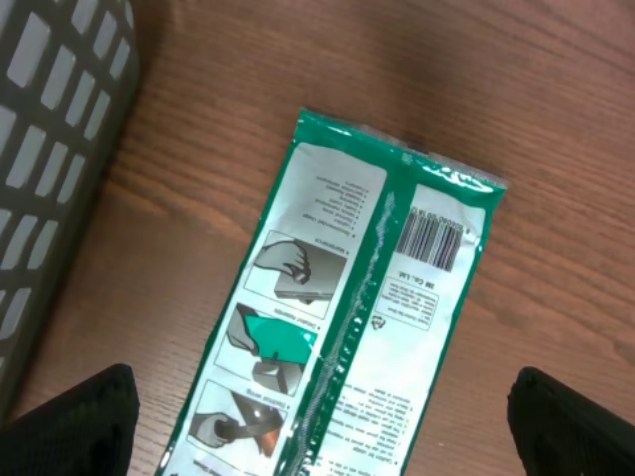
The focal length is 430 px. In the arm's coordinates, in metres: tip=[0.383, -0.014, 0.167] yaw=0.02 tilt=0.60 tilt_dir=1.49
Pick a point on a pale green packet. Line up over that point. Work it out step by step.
Pale green packet: pixel (327, 345)
Spot straight below the gripper: (304, 332)
Gap right in the picture ≈ 0.014 m
Gap up in the picture ≈ -0.008 m
Picture right, in the arm's axes = (cos(yaw), sin(yaw)) = (cos(0.02), sin(0.02)) = (1.000, 0.020)
Picture up, in the arm's axes = (-sin(yaw), cos(yaw)) = (-0.020, 1.000)
Move = gap right · picture right + gap up · picture up = 0.014 · (1.000, 0.020) + (-0.008) · (-0.020, 1.000) = (0.014, -0.008) m
Goal = tip + move = (0.383, -0.014) + (0.014, -0.008) = (0.397, -0.022) m
Length of the move = √(0.014² + (-0.008)²) = 0.016 m
Lined up before moving (within 0.02 m)? 0.016 < 0.02, so yes
